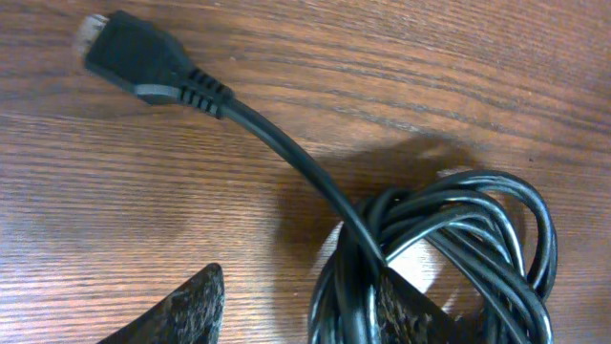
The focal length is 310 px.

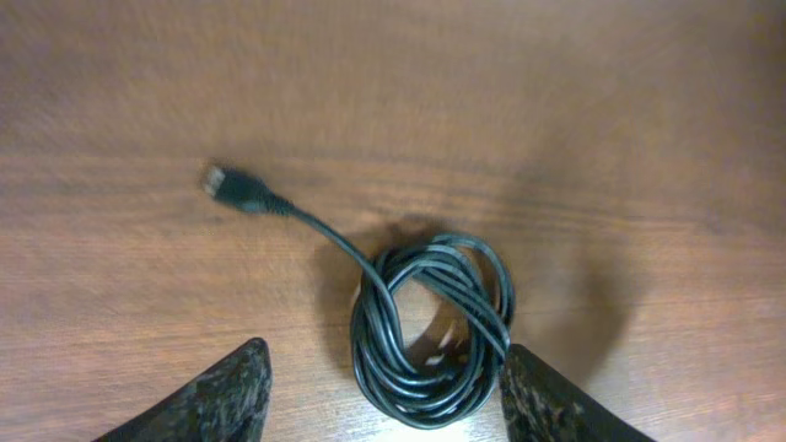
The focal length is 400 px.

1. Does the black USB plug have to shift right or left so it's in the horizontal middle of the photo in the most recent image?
right
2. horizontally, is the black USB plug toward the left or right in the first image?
left
